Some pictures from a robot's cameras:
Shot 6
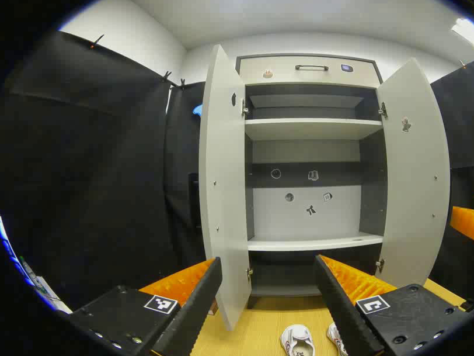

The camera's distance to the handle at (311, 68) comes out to 0.456 m.
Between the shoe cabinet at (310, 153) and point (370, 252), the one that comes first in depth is point (370, 252).
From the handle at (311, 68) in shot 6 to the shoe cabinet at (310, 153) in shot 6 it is 0.370 m.
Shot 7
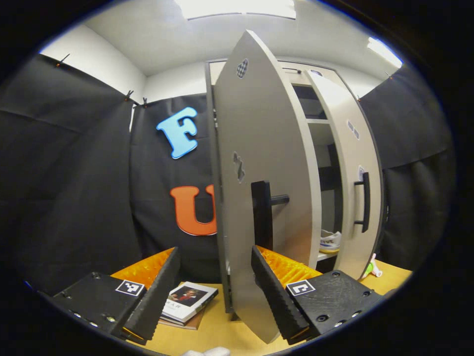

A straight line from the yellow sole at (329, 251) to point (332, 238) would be 0.044 m long.
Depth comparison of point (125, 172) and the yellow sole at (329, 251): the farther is point (125, 172).
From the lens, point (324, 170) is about 0.629 m away.
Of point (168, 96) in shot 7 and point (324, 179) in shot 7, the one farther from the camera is point (168, 96) in shot 7.
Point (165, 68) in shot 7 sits 1.145 m from the camera.
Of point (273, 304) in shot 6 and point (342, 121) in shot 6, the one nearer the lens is point (342, 121) in shot 6.
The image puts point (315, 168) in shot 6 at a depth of 0.677 m.
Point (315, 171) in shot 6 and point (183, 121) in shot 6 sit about 0.793 m from each other.
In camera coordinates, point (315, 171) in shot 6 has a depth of 0.676 m.
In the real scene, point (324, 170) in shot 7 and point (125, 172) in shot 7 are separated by 0.986 m, point to point.
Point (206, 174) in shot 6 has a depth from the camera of 0.292 m.
